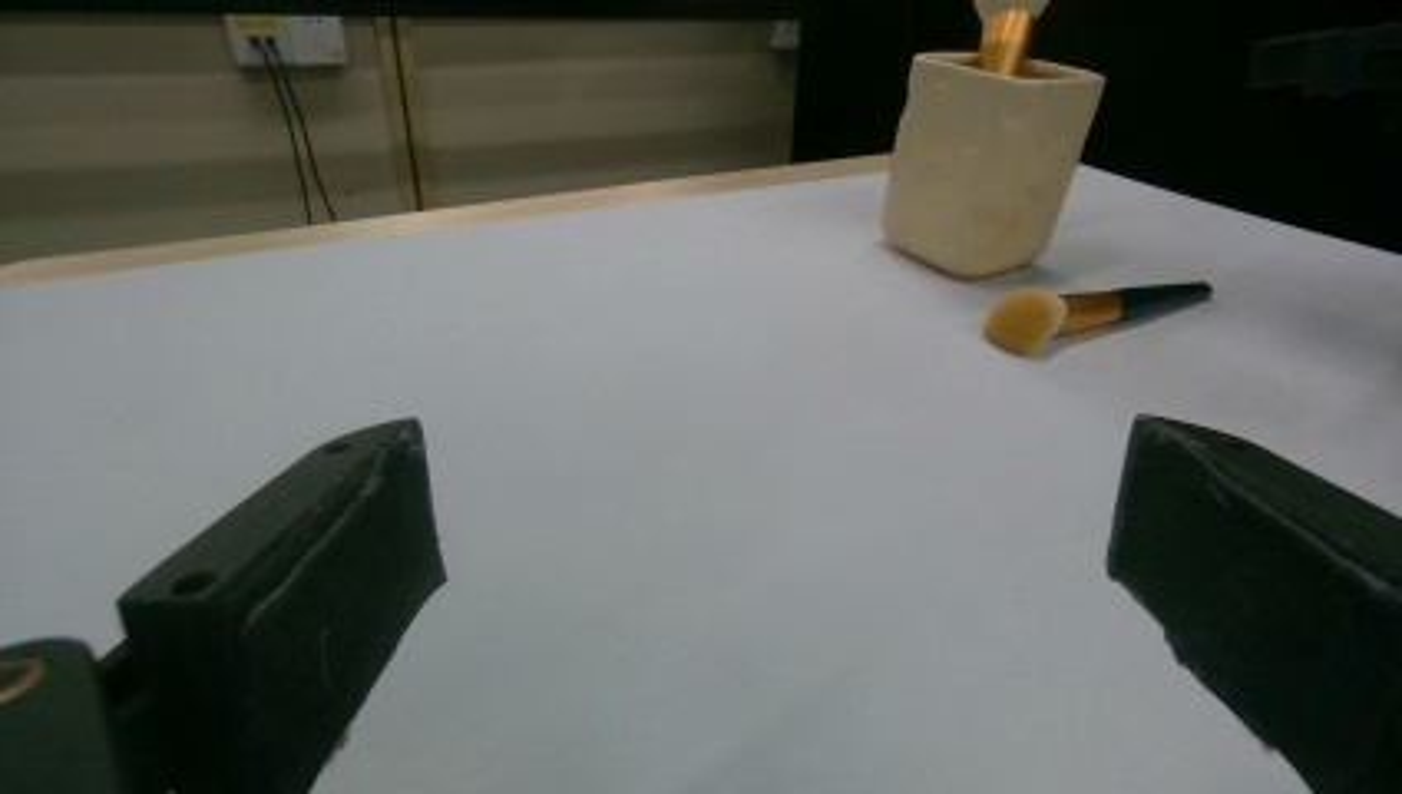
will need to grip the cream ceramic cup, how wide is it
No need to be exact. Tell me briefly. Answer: Probably around 96mm.
